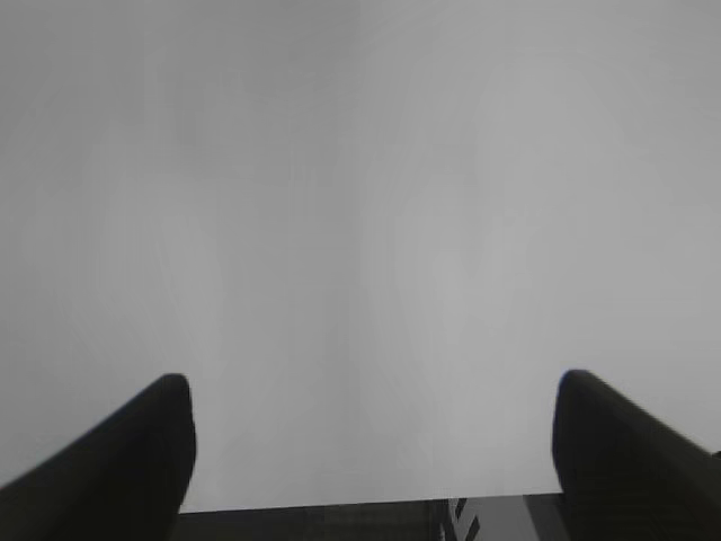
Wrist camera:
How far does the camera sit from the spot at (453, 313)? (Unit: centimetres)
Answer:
28.9 cm.
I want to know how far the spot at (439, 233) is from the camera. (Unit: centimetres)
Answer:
27.9 cm.
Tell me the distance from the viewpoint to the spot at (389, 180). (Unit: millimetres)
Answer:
274 mm.
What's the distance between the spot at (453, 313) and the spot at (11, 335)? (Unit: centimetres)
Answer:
23.8 cm.
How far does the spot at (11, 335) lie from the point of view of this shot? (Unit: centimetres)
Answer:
30.3 cm.
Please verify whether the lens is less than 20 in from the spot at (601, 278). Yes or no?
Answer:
Yes.
